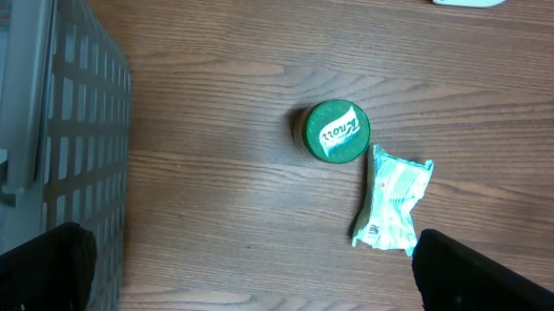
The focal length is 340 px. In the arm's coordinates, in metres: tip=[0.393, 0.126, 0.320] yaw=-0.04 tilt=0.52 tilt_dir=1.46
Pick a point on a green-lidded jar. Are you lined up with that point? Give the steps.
Green-lidded jar: at (331, 128)
Going straight down, the gripper lands at: (237, 166)
Error right in the image ≈ 0.090 m
Error up in the image ≈ 0.045 m
Image right, in the arm's axes = (cos(yaw), sin(yaw)) = (cos(-0.04), sin(-0.04)) = (0.999, -0.040)
Image up, in the arm's axes = (-sin(yaw), cos(yaw)) = (0.040, 0.999)
Move = error right × image right + error up × image up = 0.090 × (0.999, -0.040) + 0.045 × (0.040, 0.999) = (0.092, 0.041) m
Goal = tip + move = (0.393, 0.126) + (0.092, 0.041) = (0.485, 0.167) m
Distance to move = √(0.092² + 0.041²) = 0.101 m
Lined up (within 0.02 m)? 0.101 ≥ 0.02, so no
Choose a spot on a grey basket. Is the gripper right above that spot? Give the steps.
Grey basket: at (21, 70)
Going straight down, the gripper lands at: (237, 166)
Error right in the image ≈ -0.098 m
Error up in the image ≈ 0.059 m
Image right, in the arm's axes = (cos(yaw), sin(yaw)) = (cos(-0.04), sin(-0.04)) = (0.999, -0.040)
Image up, in the arm's axes = (-sin(yaw), cos(yaw)) = (0.040, 0.999)
Move = error right × image right + error up × image up = -0.098 × (0.999, -0.040) + 0.059 × (0.040, 0.999) = (-0.096, 0.063) m
Goal = tip + move = (0.393, 0.126) + (-0.096, 0.063) = (0.297, 0.189) m
Distance to move = √((-0.096)² + 0.063²) = 0.115 m
Lined up (within 0.02 m)? 0.115 ≥ 0.02, so no
